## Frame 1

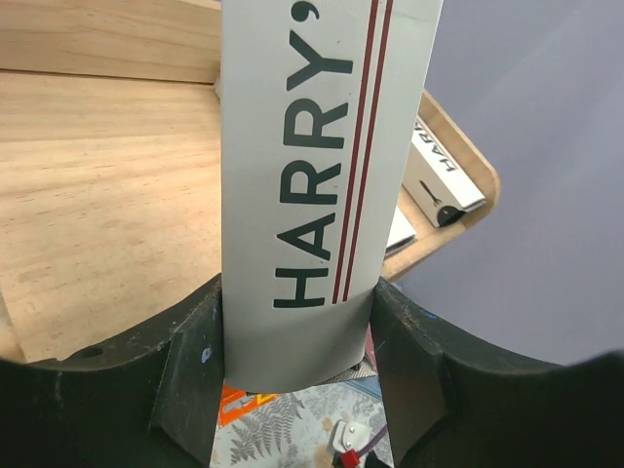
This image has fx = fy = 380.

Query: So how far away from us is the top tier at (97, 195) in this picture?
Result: 179 mm
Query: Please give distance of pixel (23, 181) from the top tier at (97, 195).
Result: 29 mm
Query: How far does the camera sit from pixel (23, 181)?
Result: 163 mm
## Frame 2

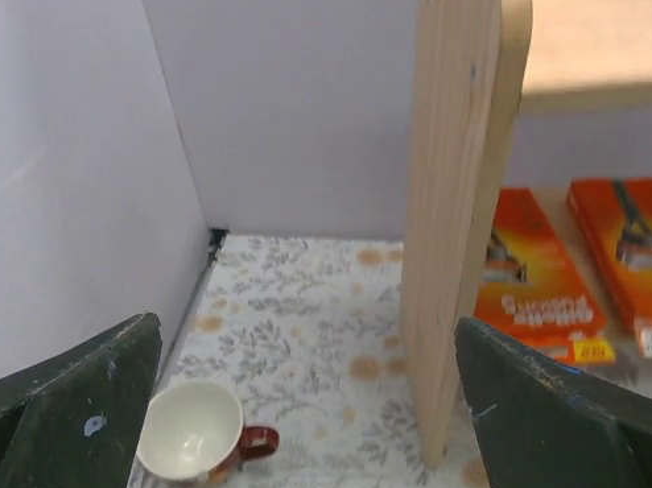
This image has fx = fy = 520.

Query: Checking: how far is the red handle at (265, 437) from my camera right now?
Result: 511 mm
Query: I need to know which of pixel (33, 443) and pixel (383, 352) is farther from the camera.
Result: Pixel (383, 352)
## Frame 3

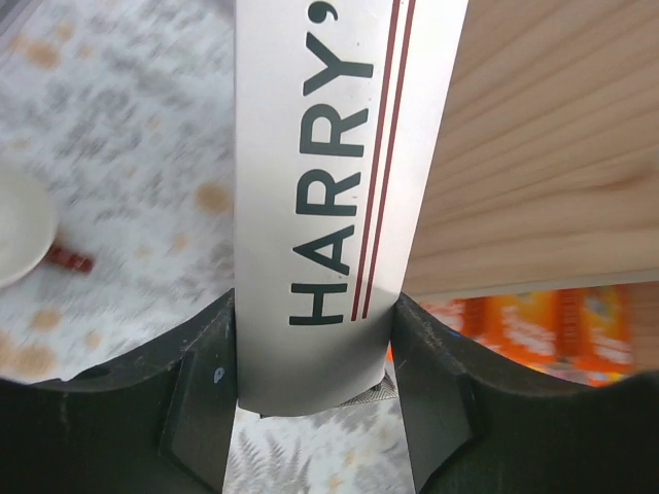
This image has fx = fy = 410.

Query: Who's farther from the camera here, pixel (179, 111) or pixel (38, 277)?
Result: Pixel (179, 111)
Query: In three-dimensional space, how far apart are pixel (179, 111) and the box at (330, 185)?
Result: 444 mm
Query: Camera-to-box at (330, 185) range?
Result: 101 mm
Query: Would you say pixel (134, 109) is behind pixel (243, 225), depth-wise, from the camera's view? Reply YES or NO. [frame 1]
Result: YES
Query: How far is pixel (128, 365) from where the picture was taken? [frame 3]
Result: 79 mm
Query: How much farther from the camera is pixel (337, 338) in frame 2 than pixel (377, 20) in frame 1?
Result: 597 mm
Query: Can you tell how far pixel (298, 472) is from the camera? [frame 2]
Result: 552 mm
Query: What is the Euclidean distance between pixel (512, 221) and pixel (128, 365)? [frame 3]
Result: 152 mm
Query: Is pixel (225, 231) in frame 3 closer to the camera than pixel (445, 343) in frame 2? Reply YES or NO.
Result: NO
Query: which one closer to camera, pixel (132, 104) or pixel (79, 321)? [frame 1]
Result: Pixel (79, 321)
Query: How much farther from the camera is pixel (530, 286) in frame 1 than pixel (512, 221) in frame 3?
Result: 588 mm
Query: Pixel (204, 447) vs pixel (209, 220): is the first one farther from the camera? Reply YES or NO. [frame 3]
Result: NO
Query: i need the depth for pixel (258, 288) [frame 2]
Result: 762 mm
